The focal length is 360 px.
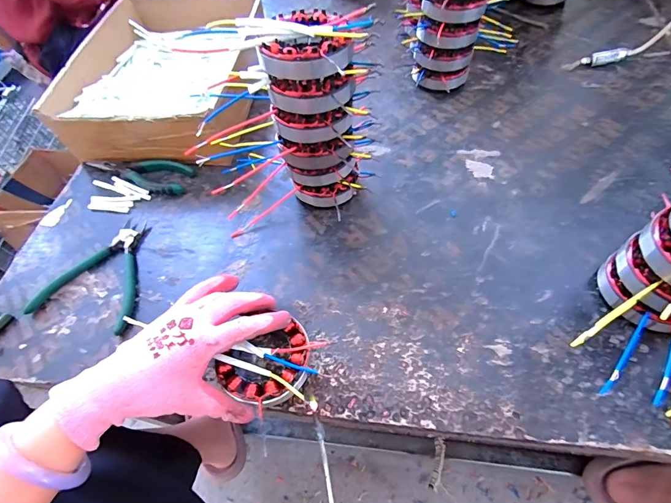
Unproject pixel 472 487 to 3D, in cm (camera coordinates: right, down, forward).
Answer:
(27.8, 48.1, 73.4)

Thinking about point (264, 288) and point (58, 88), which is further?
point (58, 88)

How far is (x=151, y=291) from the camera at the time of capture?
0.409m

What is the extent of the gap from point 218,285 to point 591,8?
2.786ft

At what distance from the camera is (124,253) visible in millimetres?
436

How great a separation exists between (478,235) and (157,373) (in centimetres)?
35.9

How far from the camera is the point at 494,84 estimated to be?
0.587 m

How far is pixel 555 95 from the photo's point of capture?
0.560m

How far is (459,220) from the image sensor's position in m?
0.443

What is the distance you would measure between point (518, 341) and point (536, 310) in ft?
0.134

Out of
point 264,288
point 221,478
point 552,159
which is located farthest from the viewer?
point 221,478

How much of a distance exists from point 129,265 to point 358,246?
270 millimetres

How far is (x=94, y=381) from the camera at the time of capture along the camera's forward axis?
0.886 ft

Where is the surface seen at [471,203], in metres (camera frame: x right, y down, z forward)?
(0.171, -0.060, 0.455)

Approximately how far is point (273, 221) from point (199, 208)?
0.105 metres

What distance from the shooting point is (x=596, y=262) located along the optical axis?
1.302 feet

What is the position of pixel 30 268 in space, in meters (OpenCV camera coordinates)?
(-0.365, 0.020, 0.431)

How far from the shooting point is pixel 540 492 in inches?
28.34

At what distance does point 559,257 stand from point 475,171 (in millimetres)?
153

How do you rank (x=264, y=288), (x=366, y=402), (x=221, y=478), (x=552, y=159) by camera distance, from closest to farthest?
(x=366, y=402) < (x=264, y=288) < (x=552, y=159) < (x=221, y=478)

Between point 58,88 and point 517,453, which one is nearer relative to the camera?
point 58,88

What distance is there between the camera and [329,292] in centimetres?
39.7

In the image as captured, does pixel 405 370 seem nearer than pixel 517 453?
Yes
